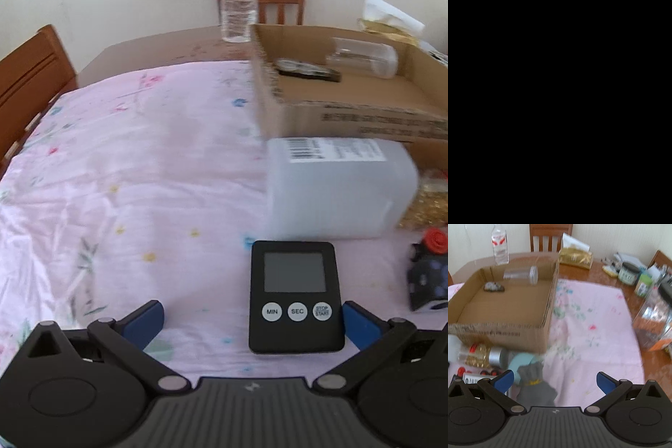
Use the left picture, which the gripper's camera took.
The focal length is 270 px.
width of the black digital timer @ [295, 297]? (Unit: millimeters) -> 51
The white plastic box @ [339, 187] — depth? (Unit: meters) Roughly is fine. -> 0.13
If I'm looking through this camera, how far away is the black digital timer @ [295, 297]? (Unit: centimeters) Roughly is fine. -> 15
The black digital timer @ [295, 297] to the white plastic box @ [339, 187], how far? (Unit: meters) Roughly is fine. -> 0.06
